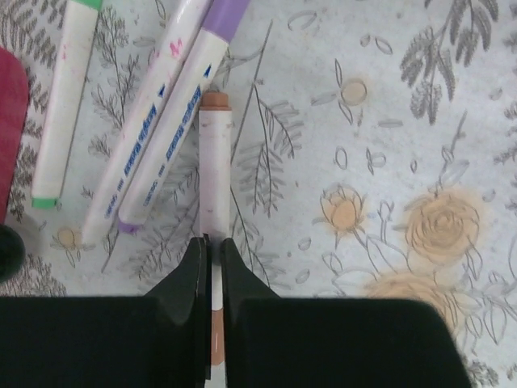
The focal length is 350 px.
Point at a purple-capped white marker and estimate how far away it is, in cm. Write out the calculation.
Location: (223, 18)
Edges: (165, 106), (192, 119)
Size in pixels = √((192 - 165)² + (119 - 106)²) = 30 px
Actual size ≈ 1.2 cm
Depth = focal length × actual size / size in pixels = 350 × 1.2 / 30 = 14.0 cm
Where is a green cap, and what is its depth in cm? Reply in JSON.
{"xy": [39, 202], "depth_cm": 16.2}
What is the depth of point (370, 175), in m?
0.139
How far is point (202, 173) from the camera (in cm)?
14.3
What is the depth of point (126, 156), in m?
0.148
